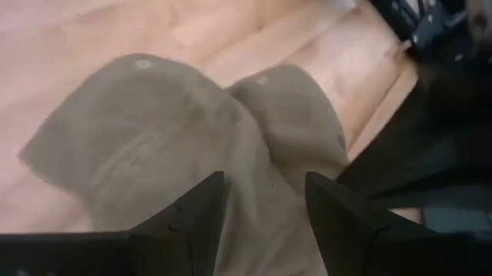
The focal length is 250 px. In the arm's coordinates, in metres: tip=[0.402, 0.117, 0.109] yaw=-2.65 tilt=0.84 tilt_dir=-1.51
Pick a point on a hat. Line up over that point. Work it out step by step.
Hat: pixel (177, 146)
Spot straight below the gripper: (195, 209)
Gap right in the picture: about -0.028 m
Gap up in the picture: about 0.037 m
Picture right, in the arm's axes = (cos(yaw), sin(yaw)) = (cos(-2.65), sin(-2.65)) = (-0.882, -0.472)
Picture up, in the arm's axes = (-sin(yaw), cos(yaw)) = (0.472, -0.882)
Move = gap right * picture right + gap up * picture up = -0.028 * (-0.882, -0.472) + 0.037 * (0.472, -0.882) = (0.042, -0.019) m
New position = tip + move = (0.402, 0.117) + (0.042, -0.019) = (0.444, 0.098) m
Distance to move = sqrt(0.042^2 + (-0.019)^2) = 0.046 m
Lined up to begin with (within 0.02 m)? 0.046 >= 0.02, so no
